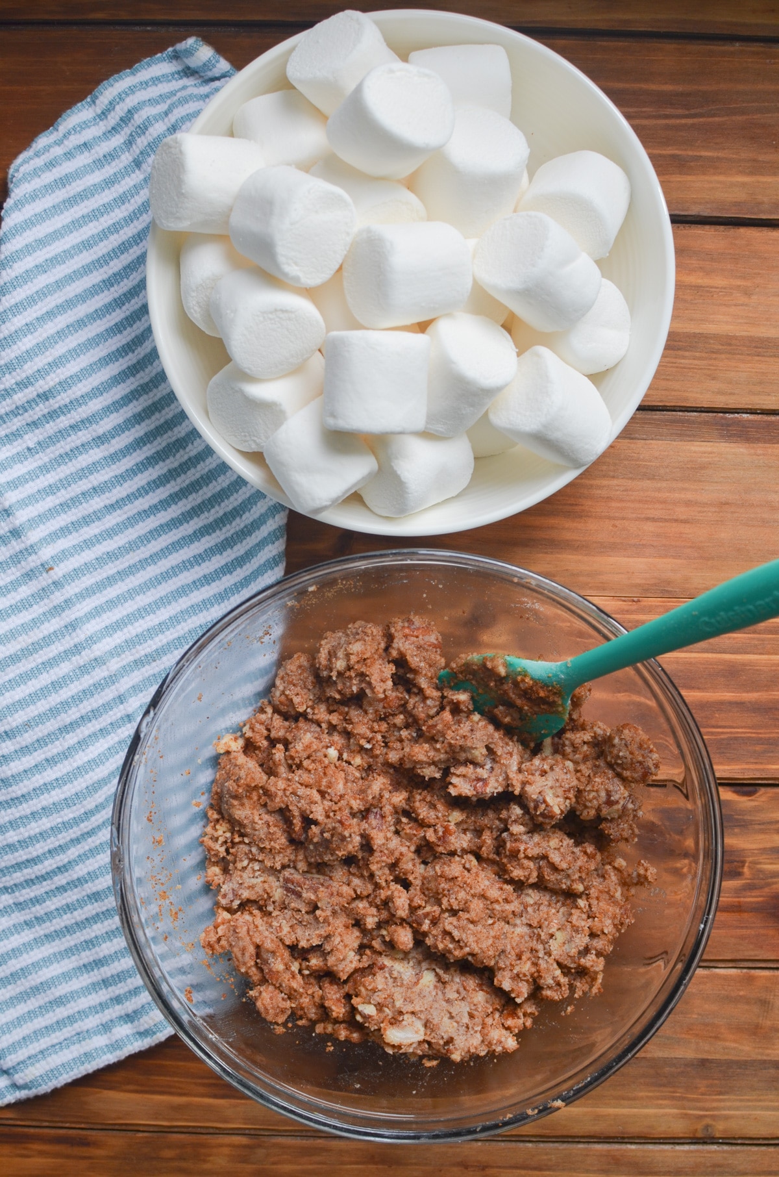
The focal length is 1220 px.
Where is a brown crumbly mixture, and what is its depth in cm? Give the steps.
Location: (417, 850)
Endpoints: (215, 786), (628, 920)
Apparent size = sqrt((628 - 215)^2 + (920 - 786)^2) = 434 px
Physical size: about 13.7 cm
Depth = focal length * physical size / apparent size = 1220 * 13.7 / 434 = 38.5 cm
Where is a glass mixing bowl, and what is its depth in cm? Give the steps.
Location: (366, 1068)
Endpoints: (136, 738), (691, 974)
Apparent size = sqrt((691 - 136)^2 + (974 - 738)^2) = 603 px
Physical size: about 19.6 cm
Depth = focal length * physical size / apparent size = 1220 * 19.6 / 603 = 39.7 cm
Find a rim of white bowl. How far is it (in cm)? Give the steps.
Location: (353, 503)
Endpoints: (325, 521), (537, 41)
Apparent size = sqrt((537 - 325)^2 + (521 - 41)^2) = 525 px
Physical size: about 17.1 cm
Depth = focal length * physical size / apparent size = 1220 * 17.1 / 525 = 39.7 cm
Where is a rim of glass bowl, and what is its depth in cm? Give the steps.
Location: (341, 1114)
Endpoints: (167, 1020), (680, 699)
Apparent size = sqrt((680 - 167)^2 + (1020 - 699)^2) = 605 px
Physical size: about 18.9 cm
Depth = focal length * physical size / apparent size = 1220 * 18.9 / 605 = 38.1 cm
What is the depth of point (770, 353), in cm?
44.2
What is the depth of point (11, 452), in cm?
42.5
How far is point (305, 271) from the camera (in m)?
0.374
